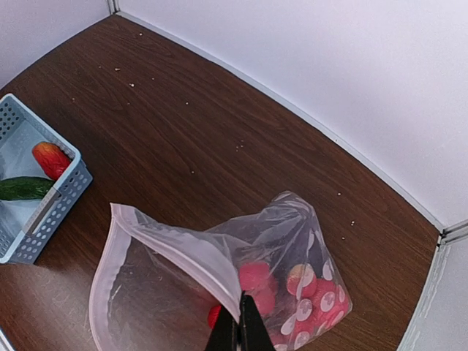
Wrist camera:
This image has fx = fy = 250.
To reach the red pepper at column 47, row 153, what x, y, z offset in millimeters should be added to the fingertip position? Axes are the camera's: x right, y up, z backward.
(-323, 89, -242)
